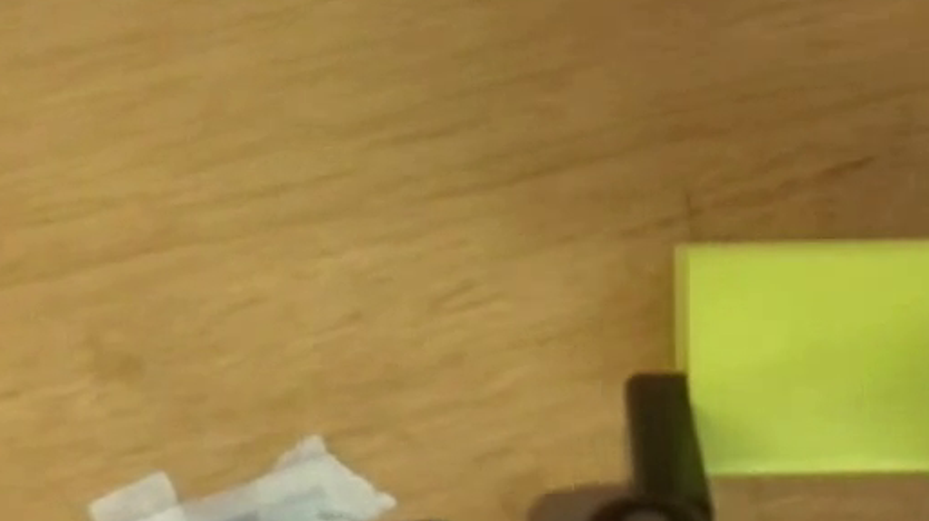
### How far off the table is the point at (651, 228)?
0.000 metres

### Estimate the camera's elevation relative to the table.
0.179 metres

